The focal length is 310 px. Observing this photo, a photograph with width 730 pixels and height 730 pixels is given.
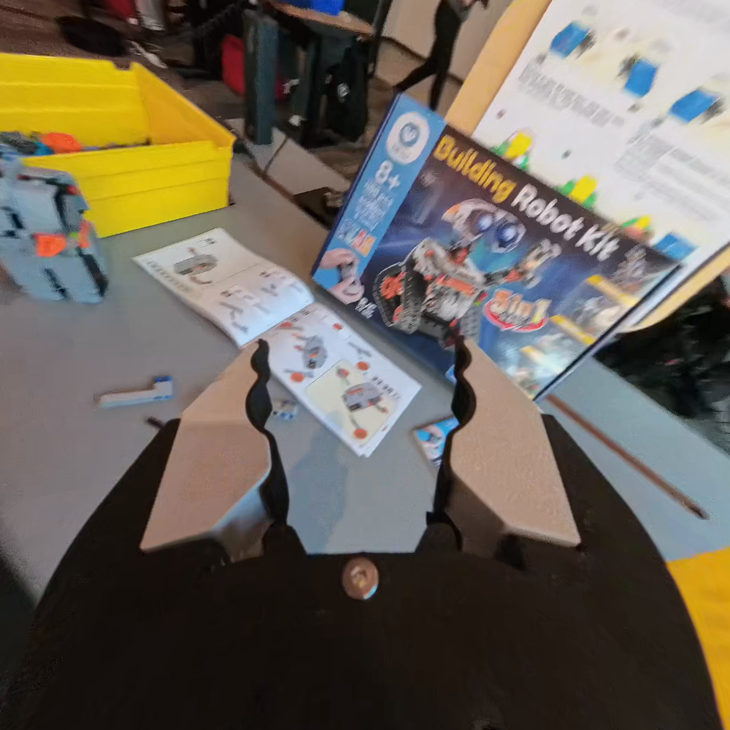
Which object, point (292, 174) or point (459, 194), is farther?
point (292, 174)

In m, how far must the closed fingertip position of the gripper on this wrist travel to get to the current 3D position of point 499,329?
0.243

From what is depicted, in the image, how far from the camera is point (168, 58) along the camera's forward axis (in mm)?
2423

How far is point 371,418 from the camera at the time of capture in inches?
13.62

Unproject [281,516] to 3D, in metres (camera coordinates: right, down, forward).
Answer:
(-0.065, 0.118, 0.239)

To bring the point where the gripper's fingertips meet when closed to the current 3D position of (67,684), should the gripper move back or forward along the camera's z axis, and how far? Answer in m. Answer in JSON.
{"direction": "back", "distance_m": 0.110}

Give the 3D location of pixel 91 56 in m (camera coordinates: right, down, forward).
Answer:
(-1.881, -2.116, 2.103)

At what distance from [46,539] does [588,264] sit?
49.7cm

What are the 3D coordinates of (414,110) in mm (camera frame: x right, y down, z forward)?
(51, -262, 315)

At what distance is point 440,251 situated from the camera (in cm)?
34.3

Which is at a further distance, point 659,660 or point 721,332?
point 721,332

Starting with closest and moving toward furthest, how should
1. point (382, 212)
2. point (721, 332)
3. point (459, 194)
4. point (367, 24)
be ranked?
point (459, 194)
point (382, 212)
point (721, 332)
point (367, 24)

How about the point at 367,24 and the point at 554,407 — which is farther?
the point at 367,24

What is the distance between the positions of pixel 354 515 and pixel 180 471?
0.242 meters

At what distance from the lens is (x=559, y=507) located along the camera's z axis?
0.064m

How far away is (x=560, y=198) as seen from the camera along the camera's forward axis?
0.289 meters

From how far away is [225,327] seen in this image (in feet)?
1.106

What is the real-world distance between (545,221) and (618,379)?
396 millimetres

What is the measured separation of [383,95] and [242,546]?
489.6cm

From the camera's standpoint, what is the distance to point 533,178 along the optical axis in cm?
29.3

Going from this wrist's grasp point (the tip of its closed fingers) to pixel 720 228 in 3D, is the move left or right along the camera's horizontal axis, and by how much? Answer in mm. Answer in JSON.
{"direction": "right", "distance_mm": 353}

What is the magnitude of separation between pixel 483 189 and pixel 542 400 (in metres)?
0.304

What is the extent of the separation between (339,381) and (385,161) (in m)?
0.251

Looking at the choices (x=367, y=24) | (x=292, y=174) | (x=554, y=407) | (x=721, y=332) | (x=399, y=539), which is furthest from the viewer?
(x=367, y=24)

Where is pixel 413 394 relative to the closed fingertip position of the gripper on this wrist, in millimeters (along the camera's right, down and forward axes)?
(62, 50, 230)

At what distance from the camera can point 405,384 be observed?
0.387 meters

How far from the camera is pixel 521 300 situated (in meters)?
0.325
